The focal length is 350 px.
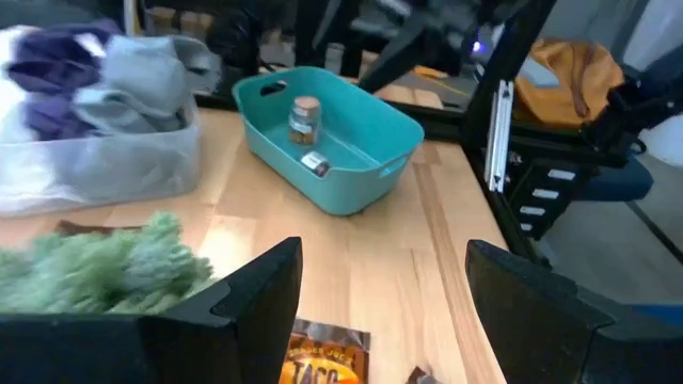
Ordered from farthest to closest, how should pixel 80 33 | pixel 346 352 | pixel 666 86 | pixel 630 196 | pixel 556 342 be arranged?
1. pixel 630 196
2. pixel 666 86
3. pixel 80 33
4. pixel 346 352
5. pixel 556 342

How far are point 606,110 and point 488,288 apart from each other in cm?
65.0

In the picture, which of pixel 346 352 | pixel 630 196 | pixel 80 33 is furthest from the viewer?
pixel 630 196

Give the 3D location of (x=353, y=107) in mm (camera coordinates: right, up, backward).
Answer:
(12, 118, -460)

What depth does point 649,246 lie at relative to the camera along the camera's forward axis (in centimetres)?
179.3

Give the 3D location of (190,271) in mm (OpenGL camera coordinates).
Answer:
(-74, -36, -165)

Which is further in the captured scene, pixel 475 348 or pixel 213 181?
pixel 213 181

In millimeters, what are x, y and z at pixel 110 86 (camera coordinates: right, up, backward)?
(-215, 100, -315)

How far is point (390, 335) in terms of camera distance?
29.3cm

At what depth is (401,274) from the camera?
1.126 feet

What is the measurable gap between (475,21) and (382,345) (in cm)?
28.5

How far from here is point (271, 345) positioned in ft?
0.258

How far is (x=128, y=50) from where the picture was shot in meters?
0.327

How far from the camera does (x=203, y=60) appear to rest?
39.6 cm

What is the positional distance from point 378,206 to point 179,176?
0.219 m

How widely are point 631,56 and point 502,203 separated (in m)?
1.693

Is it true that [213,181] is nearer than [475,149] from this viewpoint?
Yes

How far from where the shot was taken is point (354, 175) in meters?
0.339

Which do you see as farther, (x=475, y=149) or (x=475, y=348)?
(x=475, y=149)

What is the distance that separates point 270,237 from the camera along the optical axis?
34.8cm

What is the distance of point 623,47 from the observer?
1571 millimetres

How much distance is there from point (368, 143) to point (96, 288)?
371 mm

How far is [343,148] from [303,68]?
11.8 centimetres
